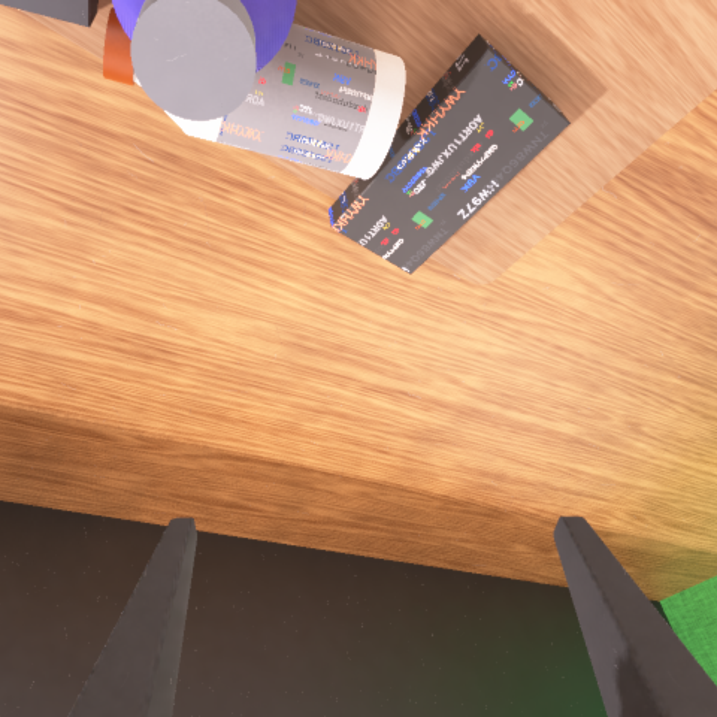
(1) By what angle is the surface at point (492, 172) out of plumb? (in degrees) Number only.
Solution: 90
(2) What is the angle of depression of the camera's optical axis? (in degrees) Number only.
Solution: 42
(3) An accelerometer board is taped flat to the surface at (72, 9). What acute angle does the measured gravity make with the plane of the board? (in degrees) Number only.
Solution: 90
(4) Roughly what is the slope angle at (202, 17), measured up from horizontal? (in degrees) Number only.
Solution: 0
